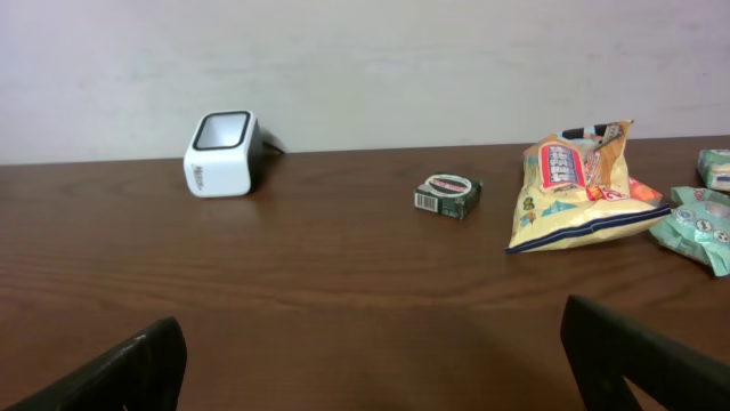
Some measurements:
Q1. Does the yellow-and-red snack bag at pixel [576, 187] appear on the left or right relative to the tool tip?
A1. right

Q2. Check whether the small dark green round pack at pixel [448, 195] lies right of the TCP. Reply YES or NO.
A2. YES

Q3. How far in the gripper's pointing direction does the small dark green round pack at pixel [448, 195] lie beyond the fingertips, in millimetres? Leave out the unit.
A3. 326

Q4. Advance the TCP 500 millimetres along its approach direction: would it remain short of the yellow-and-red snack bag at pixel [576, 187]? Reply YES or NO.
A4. NO

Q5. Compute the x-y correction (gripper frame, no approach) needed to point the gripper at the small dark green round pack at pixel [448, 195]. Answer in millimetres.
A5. right: 99, down: 100

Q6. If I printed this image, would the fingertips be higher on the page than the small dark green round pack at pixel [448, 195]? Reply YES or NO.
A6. NO

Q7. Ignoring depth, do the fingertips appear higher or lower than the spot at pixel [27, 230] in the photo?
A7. lower

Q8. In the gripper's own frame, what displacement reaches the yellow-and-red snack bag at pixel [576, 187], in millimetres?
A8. right: 216, down: 69, forward: 276

